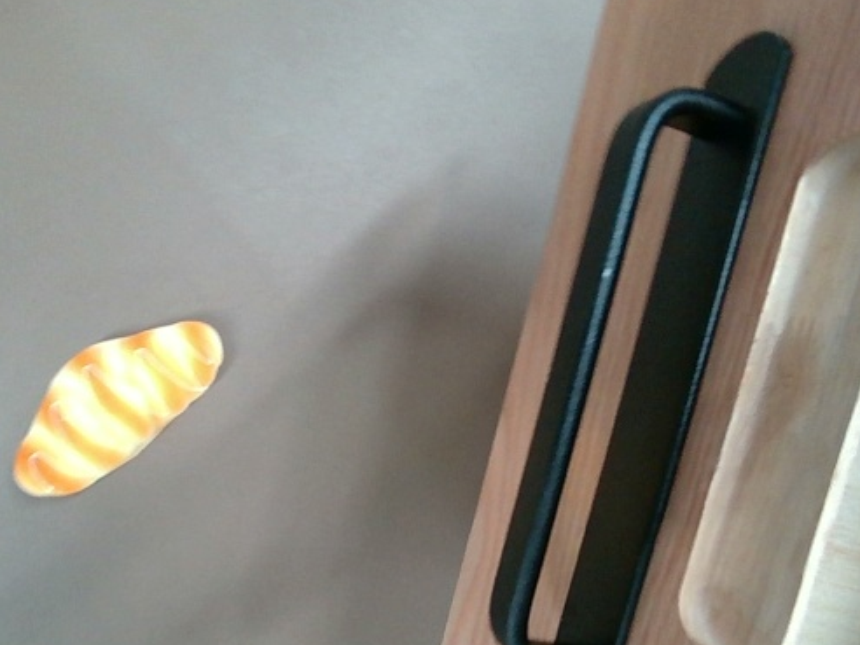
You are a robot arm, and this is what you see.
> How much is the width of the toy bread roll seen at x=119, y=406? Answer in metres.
0.062 m
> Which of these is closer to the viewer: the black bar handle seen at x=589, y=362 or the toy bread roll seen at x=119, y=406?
the black bar handle
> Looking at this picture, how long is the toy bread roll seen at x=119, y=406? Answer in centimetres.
13.1 cm
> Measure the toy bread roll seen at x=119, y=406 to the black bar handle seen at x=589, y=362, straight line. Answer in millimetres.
269 mm
